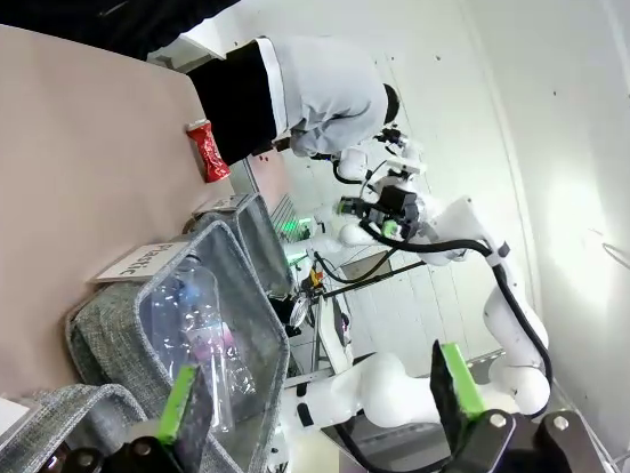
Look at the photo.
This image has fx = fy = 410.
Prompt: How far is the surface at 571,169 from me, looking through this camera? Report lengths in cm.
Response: 252.0 cm

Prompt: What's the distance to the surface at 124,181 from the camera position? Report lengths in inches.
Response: 19.7 in

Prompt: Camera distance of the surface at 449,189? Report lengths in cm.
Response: 332.3 cm

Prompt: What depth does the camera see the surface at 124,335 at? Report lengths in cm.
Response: 28.6 cm

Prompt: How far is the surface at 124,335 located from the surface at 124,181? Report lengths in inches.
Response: 11.1 in

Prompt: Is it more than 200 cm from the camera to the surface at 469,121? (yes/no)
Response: Yes

